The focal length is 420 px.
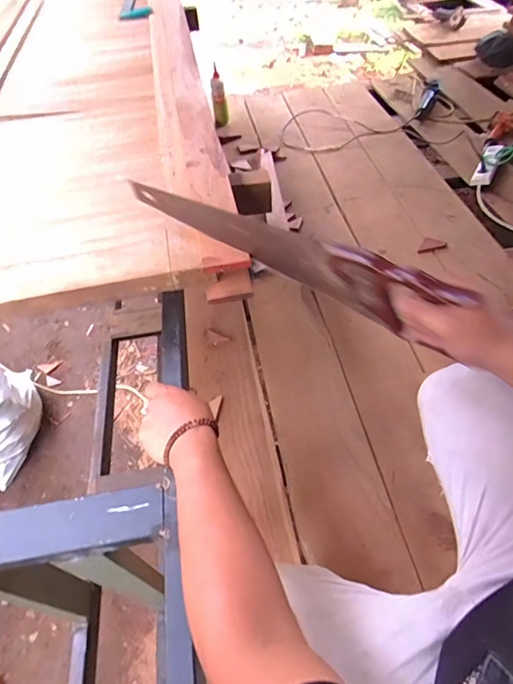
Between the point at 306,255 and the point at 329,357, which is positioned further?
the point at 329,357

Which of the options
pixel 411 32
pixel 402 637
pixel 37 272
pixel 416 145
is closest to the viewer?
pixel 402 637

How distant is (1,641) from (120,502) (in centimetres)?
132.1

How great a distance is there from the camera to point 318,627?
18.95 inches

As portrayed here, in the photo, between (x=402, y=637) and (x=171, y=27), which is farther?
(x=171, y=27)

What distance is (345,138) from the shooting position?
1.696 m

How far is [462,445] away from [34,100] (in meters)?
1.084

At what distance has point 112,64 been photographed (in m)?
1.027

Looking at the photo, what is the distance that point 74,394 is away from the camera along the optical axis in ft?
6.268

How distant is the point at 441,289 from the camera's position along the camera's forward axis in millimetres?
415

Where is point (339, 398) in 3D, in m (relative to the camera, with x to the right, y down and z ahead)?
(0.190, 0.129, 0.974)

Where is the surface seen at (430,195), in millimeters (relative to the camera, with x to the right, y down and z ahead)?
(589, -495, 1434)

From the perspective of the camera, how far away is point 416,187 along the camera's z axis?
1481 mm

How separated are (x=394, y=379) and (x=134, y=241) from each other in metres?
0.671

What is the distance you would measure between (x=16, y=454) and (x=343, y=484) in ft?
4.380

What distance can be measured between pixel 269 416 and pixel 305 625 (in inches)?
20.13

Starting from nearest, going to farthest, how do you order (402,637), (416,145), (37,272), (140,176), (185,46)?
1. (402,637)
2. (37,272)
3. (140,176)
4. (185,46)
5. (416,145)

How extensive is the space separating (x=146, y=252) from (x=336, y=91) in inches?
69.18

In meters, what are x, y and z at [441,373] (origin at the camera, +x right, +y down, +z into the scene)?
(0.243, 0.041, 0.558)

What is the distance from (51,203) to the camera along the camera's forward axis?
705 millimetres

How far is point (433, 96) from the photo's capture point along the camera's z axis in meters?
1.738

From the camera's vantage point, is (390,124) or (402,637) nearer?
(402,637)

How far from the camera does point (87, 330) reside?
6.818ft
